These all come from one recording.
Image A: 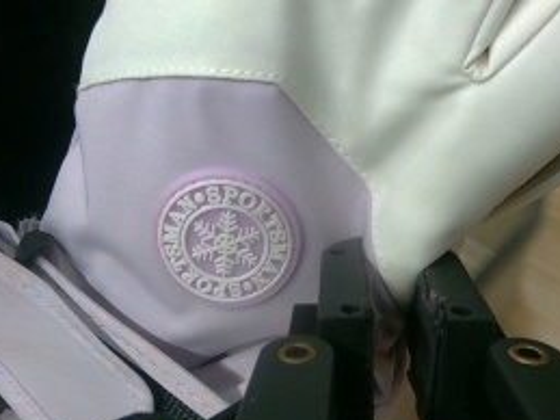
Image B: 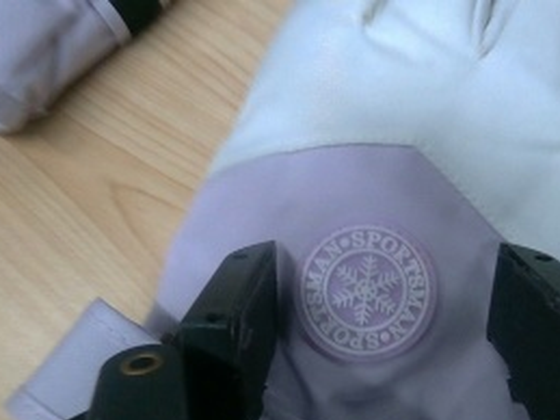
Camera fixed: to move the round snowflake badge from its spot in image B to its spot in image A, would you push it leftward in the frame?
Yes.

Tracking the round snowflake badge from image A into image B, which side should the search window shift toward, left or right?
Right.

